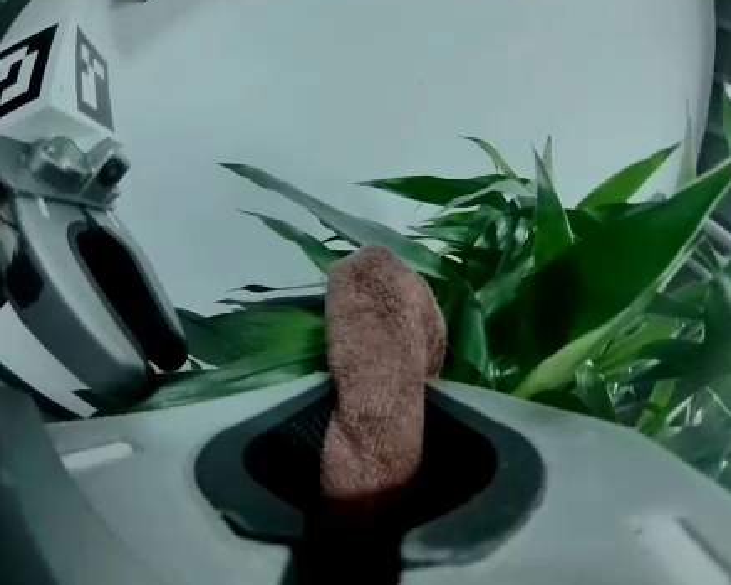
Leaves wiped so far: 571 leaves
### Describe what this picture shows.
A brownish-pink cloth is held in a grey and black gripper in front of green leafy plants and a pale wall, with another gripper-like device carrying black-and-white markers on the left.

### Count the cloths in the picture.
One cloth

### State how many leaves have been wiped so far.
571 leaves have been wiped so far.

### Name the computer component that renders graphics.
The GPU (graphics processing unit)

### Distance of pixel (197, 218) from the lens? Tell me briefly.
Estimated at 33.7cm.

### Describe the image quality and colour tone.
Slightly soft, with a cool greenish tint

